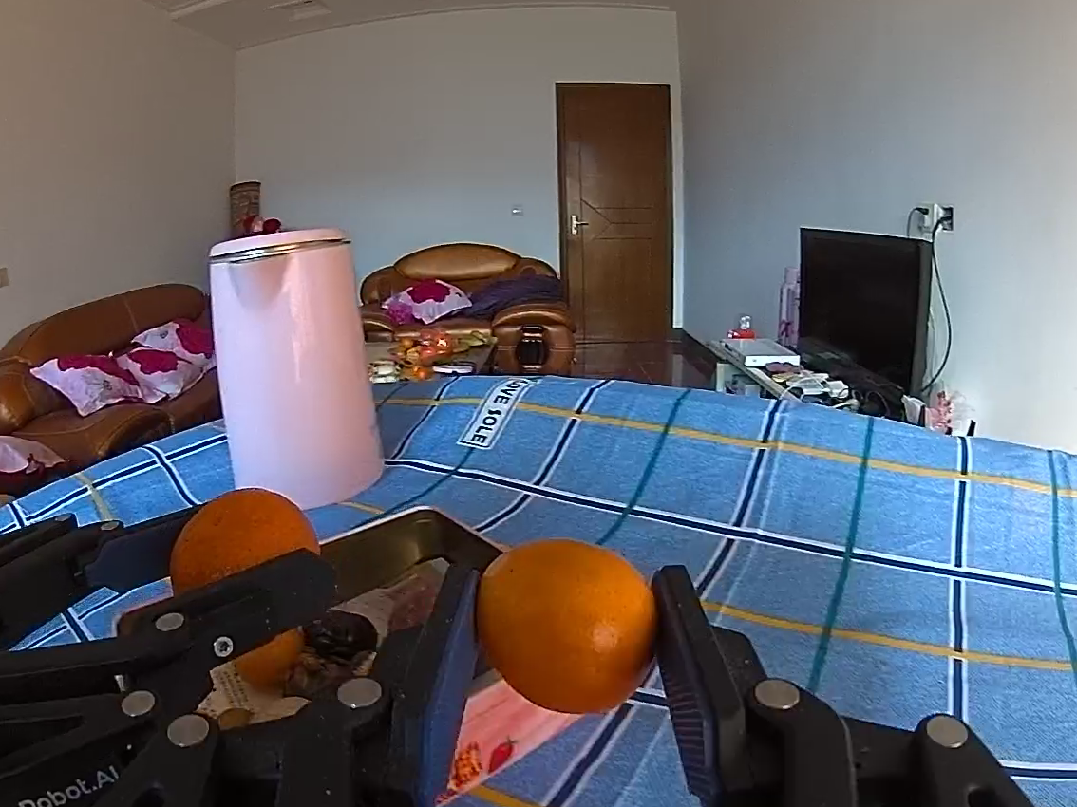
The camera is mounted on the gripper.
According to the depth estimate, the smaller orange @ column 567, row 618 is 100 mm from the camera.
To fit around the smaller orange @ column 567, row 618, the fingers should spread 34 mm.
